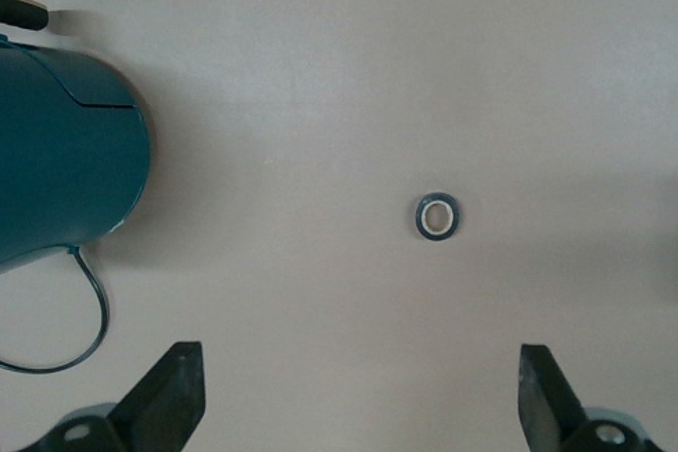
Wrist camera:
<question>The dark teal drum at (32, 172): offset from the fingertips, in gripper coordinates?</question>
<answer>Left by 0.286 m, up by 0.041 m, forward by 0.275 m.</answer>
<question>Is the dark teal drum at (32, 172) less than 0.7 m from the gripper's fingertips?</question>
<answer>Yep.</answer>
